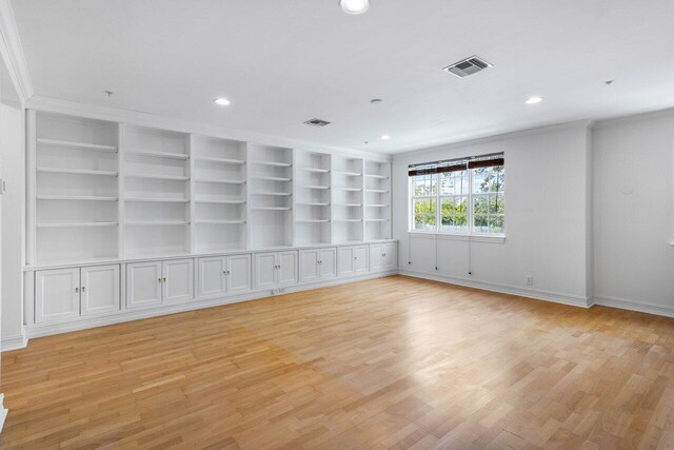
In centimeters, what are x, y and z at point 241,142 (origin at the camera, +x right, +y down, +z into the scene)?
(-150, -130, 550)

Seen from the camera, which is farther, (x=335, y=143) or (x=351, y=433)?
(x=335, y=143)

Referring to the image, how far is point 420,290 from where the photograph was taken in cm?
593

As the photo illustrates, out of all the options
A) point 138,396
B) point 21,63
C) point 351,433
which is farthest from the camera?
point 21,63

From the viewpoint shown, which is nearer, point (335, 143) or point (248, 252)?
point (248, 252)

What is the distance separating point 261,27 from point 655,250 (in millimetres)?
5323

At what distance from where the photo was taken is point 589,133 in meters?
4.91

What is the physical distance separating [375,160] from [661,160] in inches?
175

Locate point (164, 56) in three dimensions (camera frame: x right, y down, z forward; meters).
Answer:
(-1.42, -1.39, 2.87)

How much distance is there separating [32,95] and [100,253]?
1915mm

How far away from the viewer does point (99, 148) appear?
168 inches

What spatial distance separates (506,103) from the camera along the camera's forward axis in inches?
161

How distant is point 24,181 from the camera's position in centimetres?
370

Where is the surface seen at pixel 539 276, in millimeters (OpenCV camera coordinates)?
(3090, 787, 5312)

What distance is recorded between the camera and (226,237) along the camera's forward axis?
558cm

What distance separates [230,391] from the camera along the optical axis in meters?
2.58

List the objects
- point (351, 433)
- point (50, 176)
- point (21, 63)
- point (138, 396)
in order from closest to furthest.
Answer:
point (351, 433), point (138, 396), point (21, 63), point (50, 176)

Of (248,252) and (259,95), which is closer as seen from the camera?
(259,95)

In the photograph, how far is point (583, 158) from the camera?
15.8 ft

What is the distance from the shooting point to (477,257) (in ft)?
20.0

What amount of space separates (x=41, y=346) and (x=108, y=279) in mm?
905

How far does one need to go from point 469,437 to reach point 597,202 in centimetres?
443

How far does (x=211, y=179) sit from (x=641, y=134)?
19.3ft
